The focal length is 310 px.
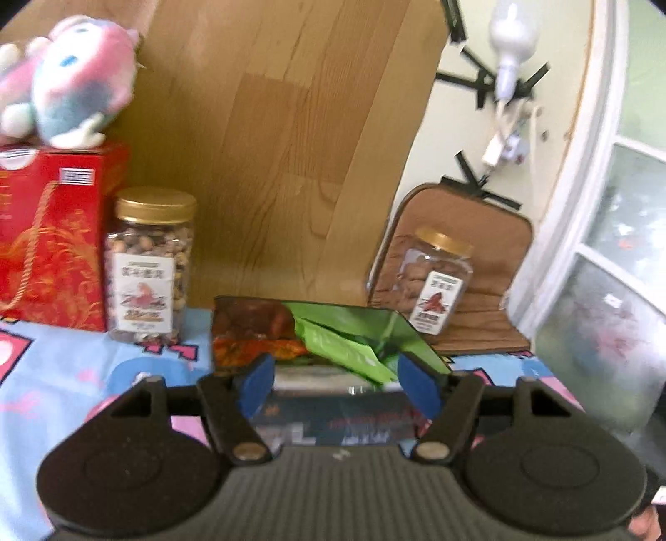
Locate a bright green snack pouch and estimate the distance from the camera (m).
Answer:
[341,347], 0.268 m

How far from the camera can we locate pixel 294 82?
1.072 ft

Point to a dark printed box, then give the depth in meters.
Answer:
(333, 421), 0.214 meters

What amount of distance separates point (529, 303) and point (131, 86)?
817 mm

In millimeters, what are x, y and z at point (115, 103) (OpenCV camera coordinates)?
(-219, -177, 201)

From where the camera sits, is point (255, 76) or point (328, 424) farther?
point (255, 76)

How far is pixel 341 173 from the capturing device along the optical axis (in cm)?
41.7

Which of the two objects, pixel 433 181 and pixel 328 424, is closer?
pixel 328 424

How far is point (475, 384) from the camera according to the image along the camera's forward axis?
0.09 metres

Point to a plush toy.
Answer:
(66, 78)

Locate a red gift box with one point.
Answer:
(45, 237)

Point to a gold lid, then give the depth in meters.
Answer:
(156, 207), 0.241 meters

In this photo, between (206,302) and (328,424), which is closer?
(328,424)

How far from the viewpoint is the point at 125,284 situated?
246 millimetres

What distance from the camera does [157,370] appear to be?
25.8 cm

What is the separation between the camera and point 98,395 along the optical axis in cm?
19.9

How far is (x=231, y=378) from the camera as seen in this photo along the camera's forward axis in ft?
0.32

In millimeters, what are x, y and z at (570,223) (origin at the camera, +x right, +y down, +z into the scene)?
(510, -138, 538)

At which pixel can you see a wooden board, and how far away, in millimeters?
(290, 146), 373 millimeters

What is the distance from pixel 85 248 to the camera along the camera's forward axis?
0.22 m

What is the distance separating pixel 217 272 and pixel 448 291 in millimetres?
335

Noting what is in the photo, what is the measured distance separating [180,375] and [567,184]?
2.584ft

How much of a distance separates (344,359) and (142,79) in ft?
1.31
